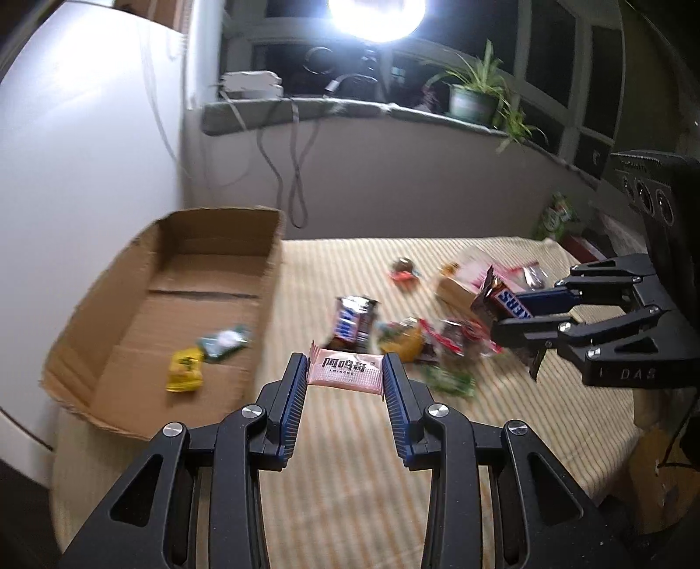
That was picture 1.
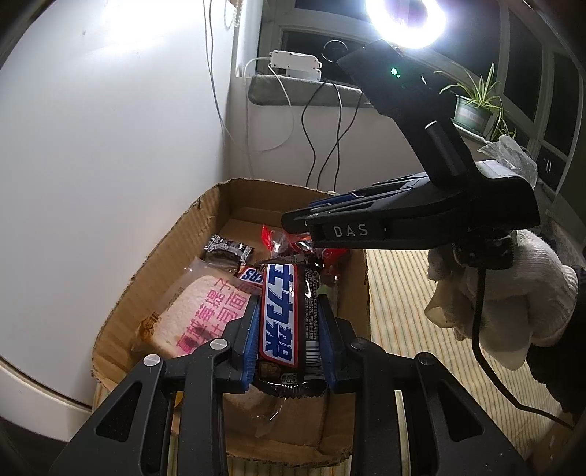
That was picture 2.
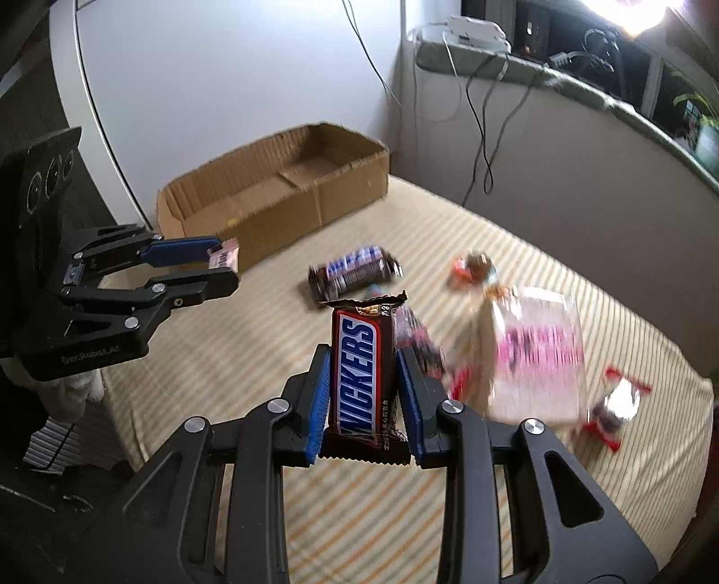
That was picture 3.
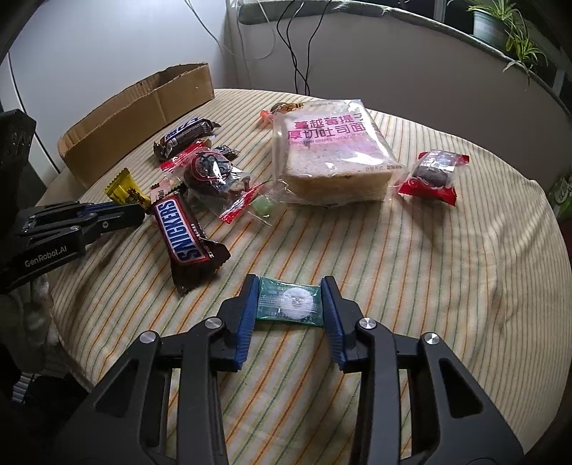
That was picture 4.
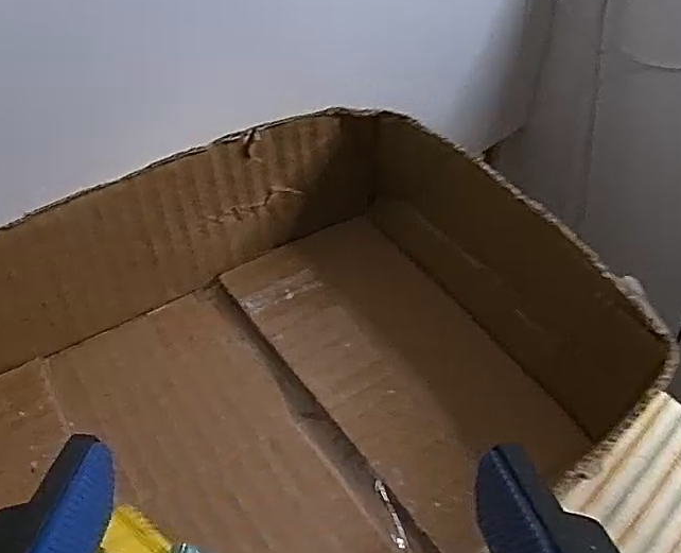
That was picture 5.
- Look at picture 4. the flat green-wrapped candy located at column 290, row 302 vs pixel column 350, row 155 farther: Pixel column 350, row 155
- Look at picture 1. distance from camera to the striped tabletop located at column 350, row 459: 155 millimetres
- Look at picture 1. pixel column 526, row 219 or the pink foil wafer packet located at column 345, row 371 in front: The pink foil wafer packet located at column 345, row 371
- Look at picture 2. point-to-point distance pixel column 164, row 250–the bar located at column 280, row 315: 130 millimetres
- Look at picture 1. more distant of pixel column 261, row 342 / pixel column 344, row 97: Pixel column 344, row 97
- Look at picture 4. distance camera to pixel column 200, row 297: 122 millimetres
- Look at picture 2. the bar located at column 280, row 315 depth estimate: 102 millimetres
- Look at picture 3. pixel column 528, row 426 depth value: 63 millimetres
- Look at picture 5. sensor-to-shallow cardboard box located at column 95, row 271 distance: 236 millimetres
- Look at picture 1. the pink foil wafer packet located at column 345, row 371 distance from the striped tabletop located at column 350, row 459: 85 millimetres
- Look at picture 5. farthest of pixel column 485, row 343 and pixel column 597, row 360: Pixel column 485, row 343
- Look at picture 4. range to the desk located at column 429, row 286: 117 millimetres
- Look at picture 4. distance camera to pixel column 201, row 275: 127 millimetres
